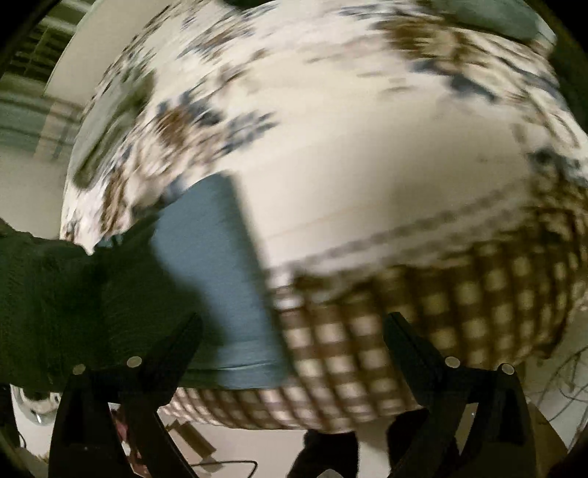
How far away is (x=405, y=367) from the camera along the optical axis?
0.077 metres

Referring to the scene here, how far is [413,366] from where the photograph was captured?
7.0 cm

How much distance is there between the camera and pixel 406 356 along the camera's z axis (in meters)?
0.078

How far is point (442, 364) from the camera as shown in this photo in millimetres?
59

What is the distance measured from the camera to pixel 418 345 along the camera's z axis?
74 mm

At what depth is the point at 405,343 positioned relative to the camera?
0.081 m
